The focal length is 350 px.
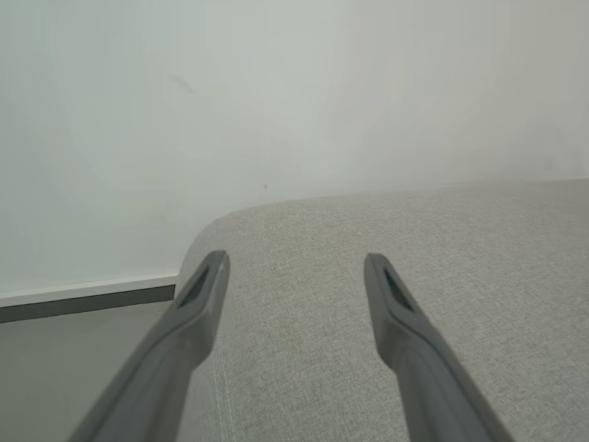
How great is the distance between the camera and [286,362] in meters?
0.228

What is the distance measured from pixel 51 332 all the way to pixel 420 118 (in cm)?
83.3

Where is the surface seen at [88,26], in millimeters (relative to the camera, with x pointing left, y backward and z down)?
(280, -471, -265)

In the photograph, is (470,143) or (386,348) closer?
(386,348)

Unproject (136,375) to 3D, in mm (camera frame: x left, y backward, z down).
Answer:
(31, -65, 30)

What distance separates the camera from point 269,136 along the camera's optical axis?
2.039ft

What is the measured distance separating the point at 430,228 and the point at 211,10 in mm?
432

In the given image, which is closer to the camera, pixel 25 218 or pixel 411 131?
pixel 25 218

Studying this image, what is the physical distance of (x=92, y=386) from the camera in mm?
550

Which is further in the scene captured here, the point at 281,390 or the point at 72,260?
the point at 72,260

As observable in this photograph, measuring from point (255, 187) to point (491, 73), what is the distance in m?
0.516

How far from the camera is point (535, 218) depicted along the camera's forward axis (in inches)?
14.47

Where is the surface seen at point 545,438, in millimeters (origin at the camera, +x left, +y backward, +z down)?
(-137, -172, 119)

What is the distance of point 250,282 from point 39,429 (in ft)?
1.541

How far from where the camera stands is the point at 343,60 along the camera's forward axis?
1.938ft

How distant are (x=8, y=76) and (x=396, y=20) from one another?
59.1cm

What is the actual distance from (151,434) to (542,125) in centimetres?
97.5

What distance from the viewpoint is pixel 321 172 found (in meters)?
0.689

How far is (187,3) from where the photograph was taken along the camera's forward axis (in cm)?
49.1

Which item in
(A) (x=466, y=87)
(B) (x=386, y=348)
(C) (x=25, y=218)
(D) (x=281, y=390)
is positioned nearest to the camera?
(B) (x=386, y=348)

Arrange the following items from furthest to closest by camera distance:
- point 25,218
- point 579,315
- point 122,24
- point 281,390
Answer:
point 25,218 → point 122,24 → point 579,315 → point 281,390

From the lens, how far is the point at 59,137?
526 mm

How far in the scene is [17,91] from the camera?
48.2 centimetres
